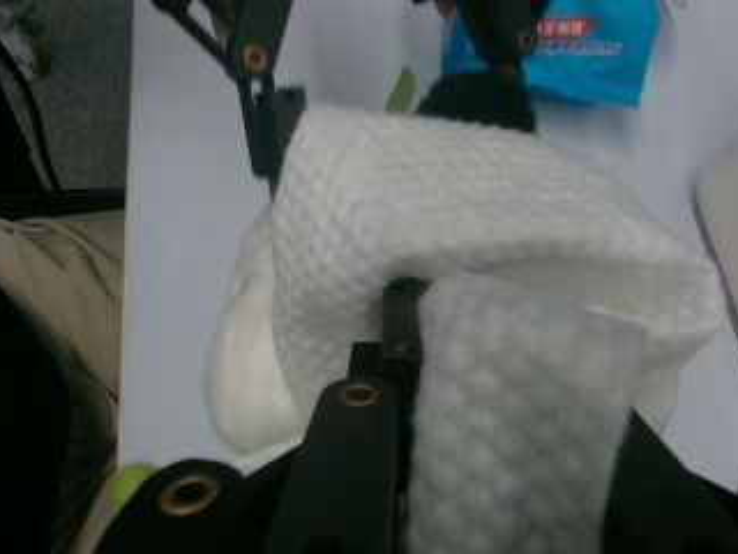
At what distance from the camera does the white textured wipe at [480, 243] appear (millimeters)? Roughly 88 millimeters.
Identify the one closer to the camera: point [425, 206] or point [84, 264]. Point [425, 206].
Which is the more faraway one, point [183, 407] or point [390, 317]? Point [183, 407].
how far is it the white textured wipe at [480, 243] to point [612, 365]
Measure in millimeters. Roughly 35 millimeters.
